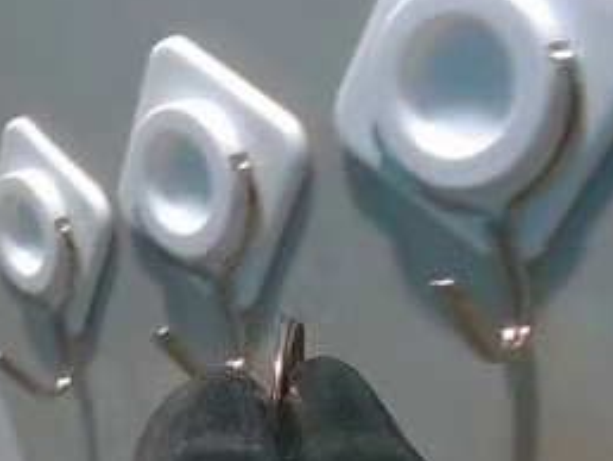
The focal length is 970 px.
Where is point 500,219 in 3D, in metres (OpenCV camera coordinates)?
(0.028, -0.001, 0.145)

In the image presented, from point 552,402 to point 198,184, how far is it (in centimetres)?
7.4

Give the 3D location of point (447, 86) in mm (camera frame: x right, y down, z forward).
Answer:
(19, -20, 142)

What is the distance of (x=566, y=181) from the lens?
138 mm

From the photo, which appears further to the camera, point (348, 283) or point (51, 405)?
point (51, 405)

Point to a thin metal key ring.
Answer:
(288,352)

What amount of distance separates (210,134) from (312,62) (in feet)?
0.071

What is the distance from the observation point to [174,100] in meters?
0.178

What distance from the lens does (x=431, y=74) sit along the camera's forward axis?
144 millimetres

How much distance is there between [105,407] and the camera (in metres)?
0.228

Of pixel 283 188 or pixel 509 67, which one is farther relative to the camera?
pixel 283 188

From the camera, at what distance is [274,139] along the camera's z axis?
16.8 cm

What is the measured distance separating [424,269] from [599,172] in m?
0.033

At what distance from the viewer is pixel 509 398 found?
15.0 centimetres

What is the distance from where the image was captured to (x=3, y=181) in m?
0.221

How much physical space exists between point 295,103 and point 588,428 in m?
0.071

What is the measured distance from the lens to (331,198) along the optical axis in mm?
169

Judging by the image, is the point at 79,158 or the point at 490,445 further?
the point at 79,158
